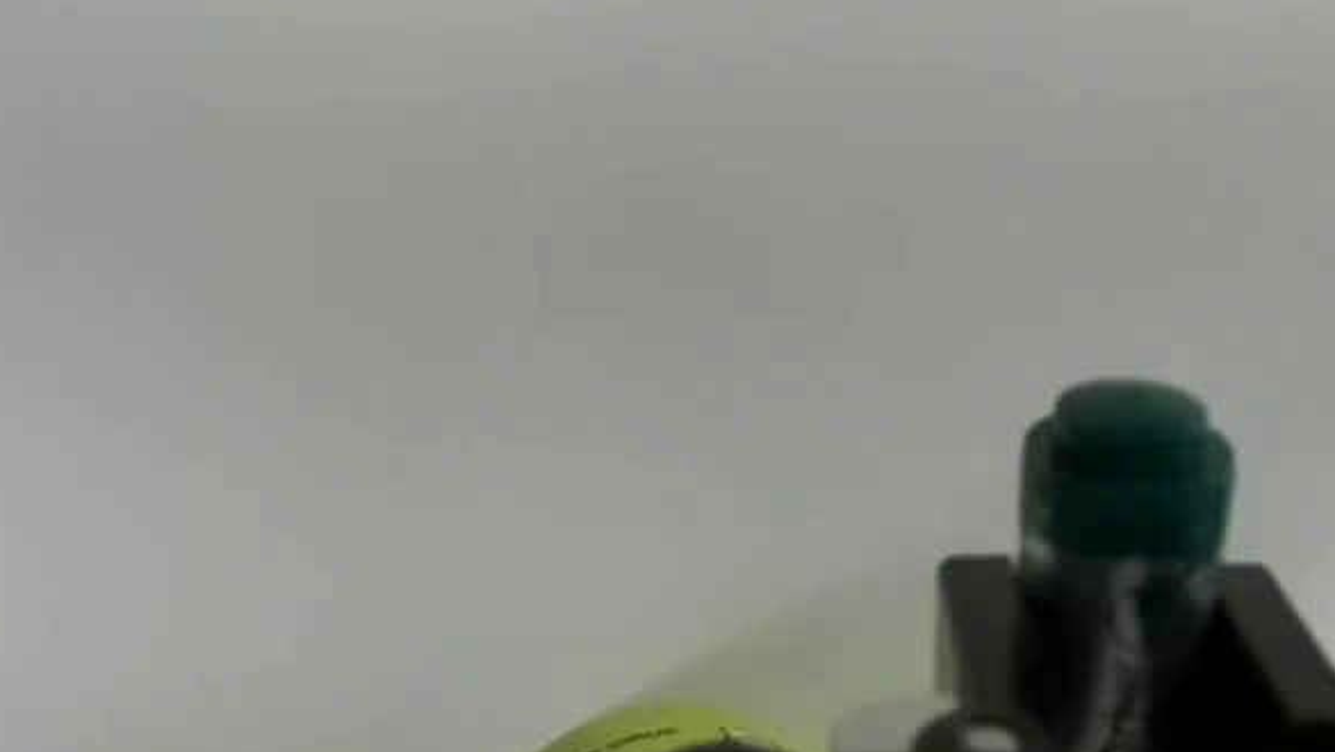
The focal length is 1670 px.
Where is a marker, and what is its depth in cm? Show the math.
Position in the image: (1126, 456)
Edges: (1021, 624), (1195, 651)
Size in pixels = √((1195 − 1021)² + (651 − 624)²) = 176 px
True size ≈ 1.6 cm
Distance = focal length × true size ÷ size in pixels = 1670 × 1.6 ÷ 176 = 15.2 cm
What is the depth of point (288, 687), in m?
0.307
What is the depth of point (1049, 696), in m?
0.159
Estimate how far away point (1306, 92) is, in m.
0.346
